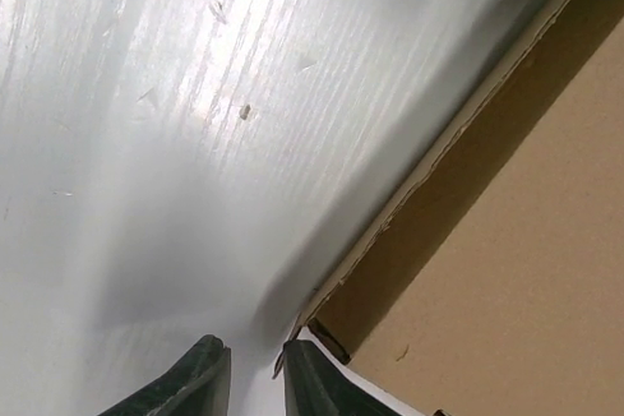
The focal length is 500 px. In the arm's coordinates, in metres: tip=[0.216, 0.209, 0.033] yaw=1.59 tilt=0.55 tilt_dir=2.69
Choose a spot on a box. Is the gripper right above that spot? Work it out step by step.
Box: pixel (504, 296)
Going straight down, the gripper lands at: (240, 316)
Offset right in the image ≈ 0.074 m
Offset up in the image ≈ 0.014 m
Image right, in the arm's axes = (cos(yaw), sin(yaw)) = (cos(1.59), sin(1.59)) = (-0.019, 1.000)
Image up, in the arm's axes = (-sin(yaw), cos(yaw)) = (-1.000, -0.019)
Move = offset right × image right + offset up × image up = 0.074 × (-0.019, 1.000) + 0.014 × (-1.000, -0.019) = (-0.015, 0.074) m
New position = tip + move = (0.216, 0.209) + (-0.015, 0.074) = (0.201, 0.283) m
Length of the move = √((-0.015)² + 0.074²) = 0.076 m
Lined up (within 0.02 m)? 0.076 ≥ 0.02, so no
